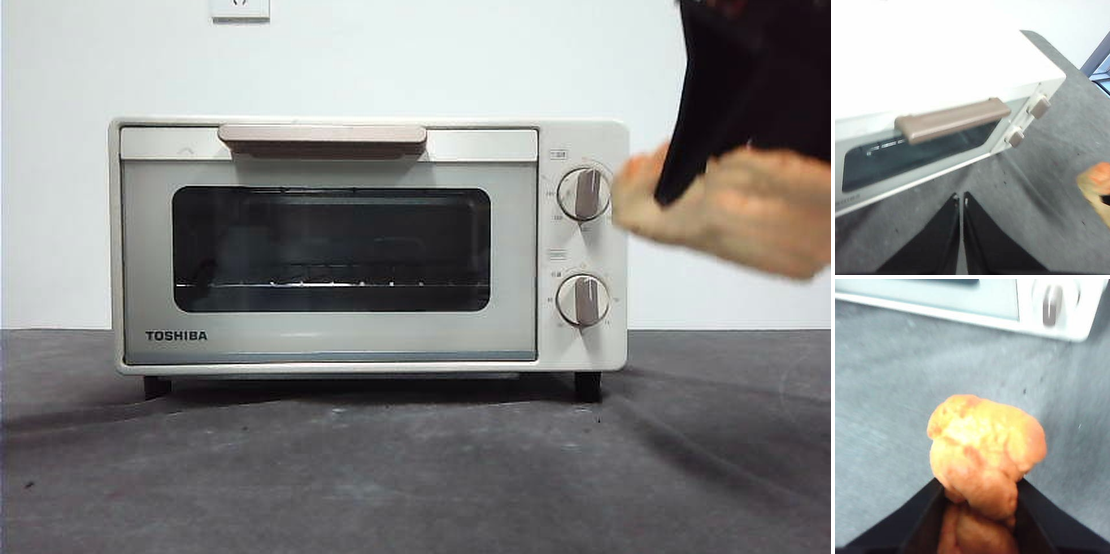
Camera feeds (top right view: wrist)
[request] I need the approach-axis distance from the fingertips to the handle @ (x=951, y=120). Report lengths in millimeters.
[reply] 133 mm along the approach axis.
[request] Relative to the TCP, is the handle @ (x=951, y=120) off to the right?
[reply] no
